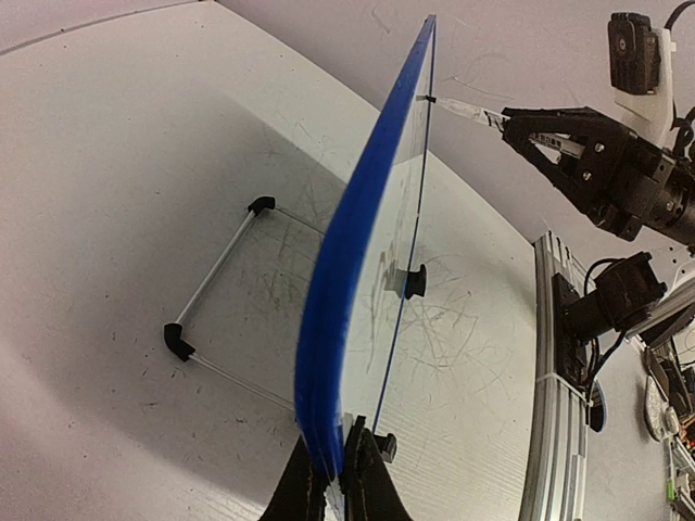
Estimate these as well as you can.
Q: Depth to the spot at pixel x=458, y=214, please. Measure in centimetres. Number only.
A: 48.6
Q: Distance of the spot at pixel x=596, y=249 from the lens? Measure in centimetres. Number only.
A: 56.7
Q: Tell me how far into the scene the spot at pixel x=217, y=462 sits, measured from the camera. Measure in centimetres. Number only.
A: 18.6
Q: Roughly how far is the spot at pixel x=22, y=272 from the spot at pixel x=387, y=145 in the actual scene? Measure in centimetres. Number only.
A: 24.3
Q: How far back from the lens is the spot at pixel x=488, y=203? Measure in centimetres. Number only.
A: 59.3
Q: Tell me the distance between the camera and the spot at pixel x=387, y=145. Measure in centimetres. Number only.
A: 6.5
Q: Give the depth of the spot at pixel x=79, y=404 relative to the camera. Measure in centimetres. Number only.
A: 16.2
